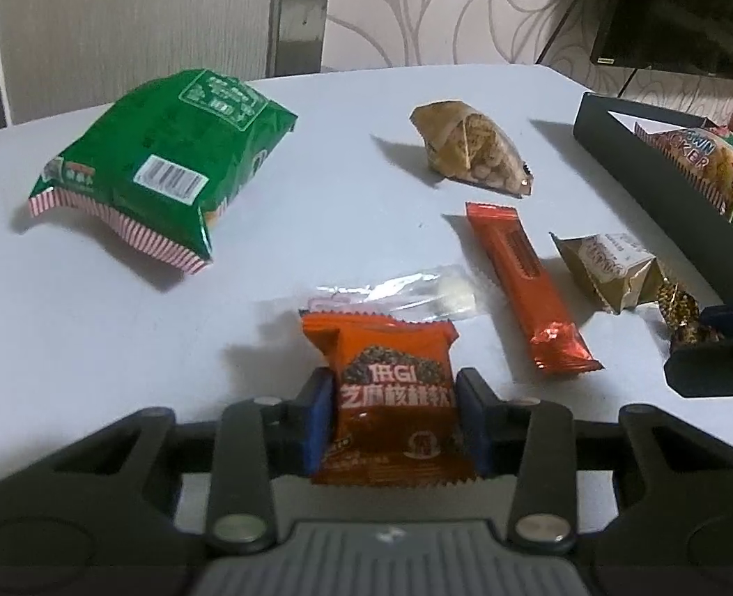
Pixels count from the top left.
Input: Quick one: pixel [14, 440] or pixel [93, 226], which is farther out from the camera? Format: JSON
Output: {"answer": "pixel [93, 226]"}
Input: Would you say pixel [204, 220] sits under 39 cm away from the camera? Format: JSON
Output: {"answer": true}
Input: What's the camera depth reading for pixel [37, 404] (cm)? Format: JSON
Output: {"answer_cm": 16.9}
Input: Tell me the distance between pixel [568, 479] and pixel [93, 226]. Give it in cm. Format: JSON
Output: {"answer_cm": 25.9}
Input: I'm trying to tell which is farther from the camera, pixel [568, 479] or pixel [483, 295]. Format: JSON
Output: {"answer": "pixel [483, 295]"}
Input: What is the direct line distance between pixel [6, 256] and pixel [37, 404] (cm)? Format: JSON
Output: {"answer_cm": 10.2}
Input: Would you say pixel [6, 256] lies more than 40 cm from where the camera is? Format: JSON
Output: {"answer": false}
